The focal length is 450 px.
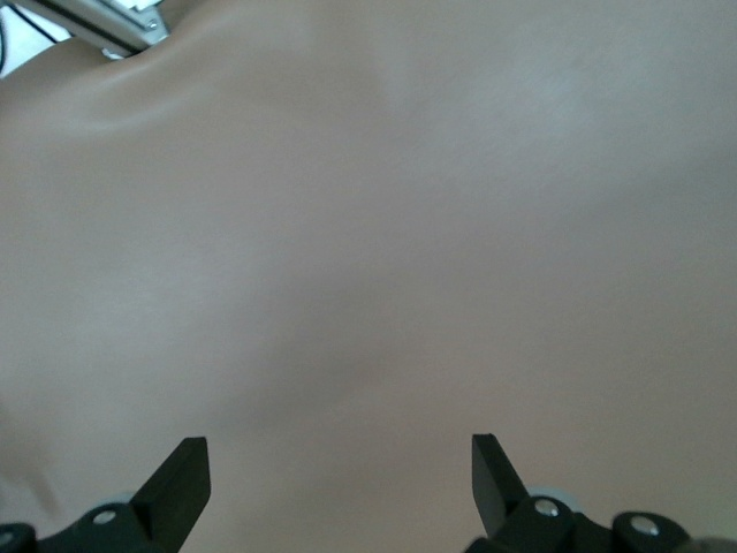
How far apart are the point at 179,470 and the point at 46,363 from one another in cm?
62.4

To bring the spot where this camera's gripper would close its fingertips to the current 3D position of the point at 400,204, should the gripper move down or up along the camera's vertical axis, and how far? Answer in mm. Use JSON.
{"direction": "up", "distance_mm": 148}

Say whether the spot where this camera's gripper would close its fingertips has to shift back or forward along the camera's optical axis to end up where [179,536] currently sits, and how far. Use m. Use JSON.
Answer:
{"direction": "back", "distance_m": 0.040}

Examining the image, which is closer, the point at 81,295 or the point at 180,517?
the point at 180,517

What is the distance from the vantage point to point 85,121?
541mm

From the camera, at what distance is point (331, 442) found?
594mm

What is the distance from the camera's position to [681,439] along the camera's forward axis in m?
0.55

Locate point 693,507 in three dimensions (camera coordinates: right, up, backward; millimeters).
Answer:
(405, -288, -556)

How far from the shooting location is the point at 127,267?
0.57m

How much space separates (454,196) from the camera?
1.718 feet

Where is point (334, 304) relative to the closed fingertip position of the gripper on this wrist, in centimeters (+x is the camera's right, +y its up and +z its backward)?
(-3.5, 2.7, -39.8)

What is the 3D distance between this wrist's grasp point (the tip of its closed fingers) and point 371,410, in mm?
433

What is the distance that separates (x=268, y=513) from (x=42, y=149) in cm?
56.3

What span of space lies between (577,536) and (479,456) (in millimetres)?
40

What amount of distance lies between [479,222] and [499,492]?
440 millimetres

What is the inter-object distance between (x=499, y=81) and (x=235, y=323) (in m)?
0.43

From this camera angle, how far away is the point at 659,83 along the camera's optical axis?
0.48 meters

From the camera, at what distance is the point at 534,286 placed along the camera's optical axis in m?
0.53

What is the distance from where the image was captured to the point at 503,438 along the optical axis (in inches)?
22.43

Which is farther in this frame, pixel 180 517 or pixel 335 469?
pixel 335 469

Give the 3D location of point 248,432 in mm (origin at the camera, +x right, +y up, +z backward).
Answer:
(-167, -209, -601)

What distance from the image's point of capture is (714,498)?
551mm

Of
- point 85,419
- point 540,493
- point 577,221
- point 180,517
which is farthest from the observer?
point 85,419

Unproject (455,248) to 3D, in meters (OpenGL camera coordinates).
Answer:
(0.101, 0.036, -0.535)

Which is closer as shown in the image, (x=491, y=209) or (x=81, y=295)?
(x=491, y=209)

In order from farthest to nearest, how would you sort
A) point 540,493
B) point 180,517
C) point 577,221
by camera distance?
point 540,493 → point 577,221 → point 180,517

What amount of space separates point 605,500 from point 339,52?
64.4 cm
